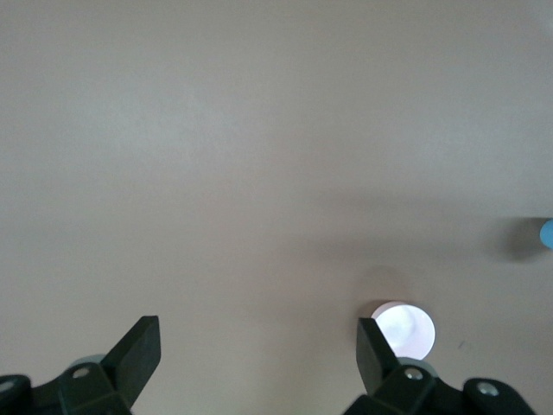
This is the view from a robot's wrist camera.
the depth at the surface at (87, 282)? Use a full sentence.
The camera sees the surface at (87, 282) at a depth of 24.8 inches.
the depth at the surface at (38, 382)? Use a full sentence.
The camera sees the surface at (38, 382) at a depth of 26.0 inches.
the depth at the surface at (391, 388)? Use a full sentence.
The camera sees the surface at (391, 388) at a depth of 4.0 inches.
